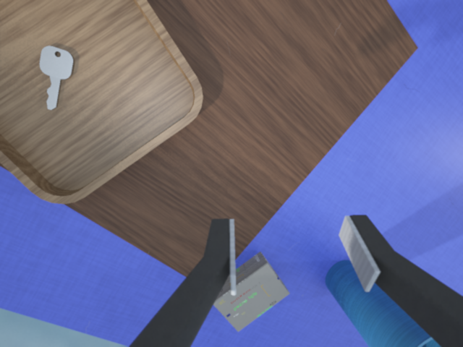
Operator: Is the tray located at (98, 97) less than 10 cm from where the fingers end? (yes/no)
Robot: no
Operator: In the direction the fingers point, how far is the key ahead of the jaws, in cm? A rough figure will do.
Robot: 12 cm
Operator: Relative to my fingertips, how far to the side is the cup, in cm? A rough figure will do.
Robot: 11 cm to the right
